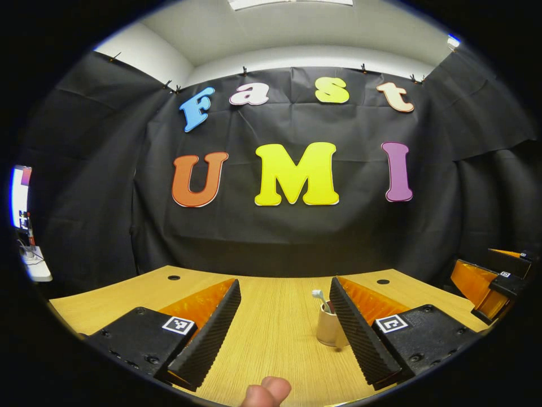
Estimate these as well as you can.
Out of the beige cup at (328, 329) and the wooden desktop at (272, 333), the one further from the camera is the wooden desktop.
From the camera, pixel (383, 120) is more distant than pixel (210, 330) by 617 millimetres.
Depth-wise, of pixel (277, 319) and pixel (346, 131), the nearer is pixel (277, 319).
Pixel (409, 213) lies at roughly 600 millimetres from the camera.
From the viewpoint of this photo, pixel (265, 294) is 486 millimetres away.
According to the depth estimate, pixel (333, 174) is 672 millimetres from the camera.
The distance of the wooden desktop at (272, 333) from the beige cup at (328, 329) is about 122 millimetres.
